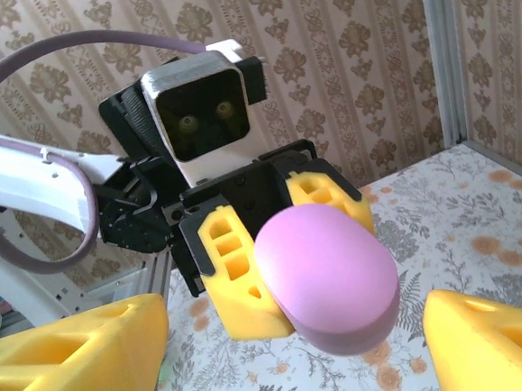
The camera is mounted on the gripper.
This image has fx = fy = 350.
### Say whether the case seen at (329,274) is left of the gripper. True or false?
false

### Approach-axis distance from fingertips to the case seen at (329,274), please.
approx. 1 inch

